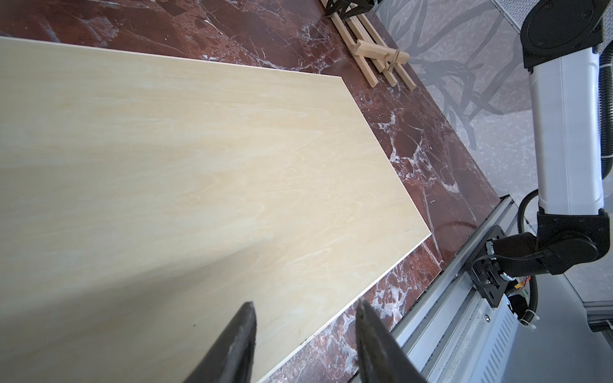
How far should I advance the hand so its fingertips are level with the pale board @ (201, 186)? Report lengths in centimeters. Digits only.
11.0
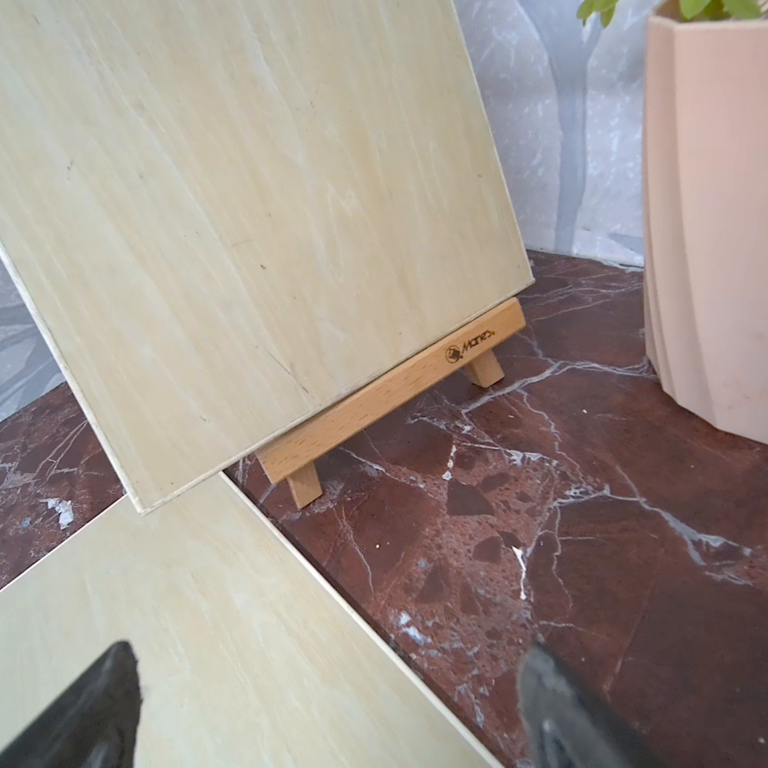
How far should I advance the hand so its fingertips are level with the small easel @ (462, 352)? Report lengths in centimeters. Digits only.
22.0
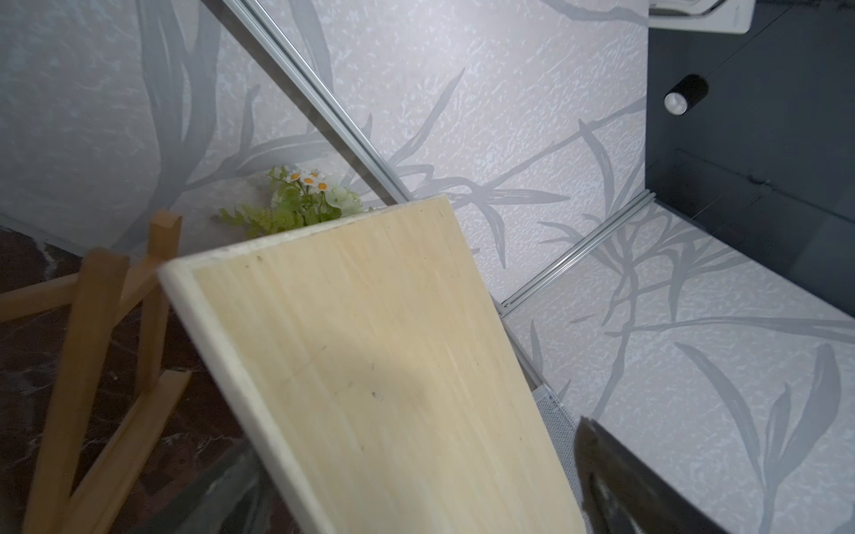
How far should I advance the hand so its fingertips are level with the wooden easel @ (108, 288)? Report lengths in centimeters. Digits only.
9.4
